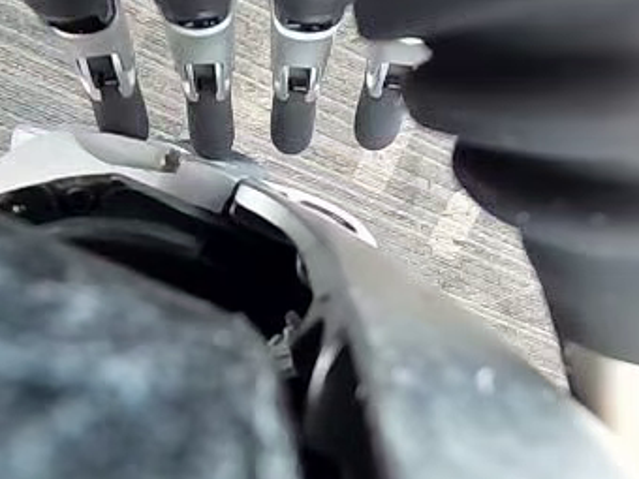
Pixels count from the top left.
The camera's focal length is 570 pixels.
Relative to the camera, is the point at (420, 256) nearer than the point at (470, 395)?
no
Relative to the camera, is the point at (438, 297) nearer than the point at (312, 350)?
no
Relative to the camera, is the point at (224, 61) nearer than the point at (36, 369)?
no
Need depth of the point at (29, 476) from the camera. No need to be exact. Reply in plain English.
The depth is 5 cm.
